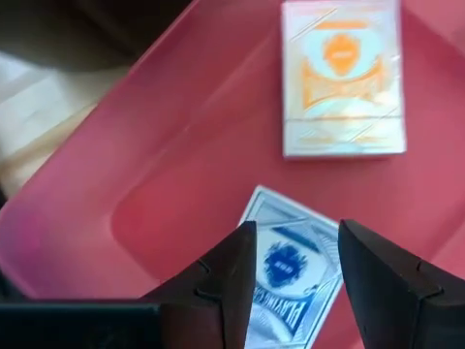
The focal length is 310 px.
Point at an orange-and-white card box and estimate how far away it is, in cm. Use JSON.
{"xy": [342, 52], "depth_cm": 17.5}
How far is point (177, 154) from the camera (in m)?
0.200
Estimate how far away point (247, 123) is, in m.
0.199
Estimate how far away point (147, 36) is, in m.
0.195
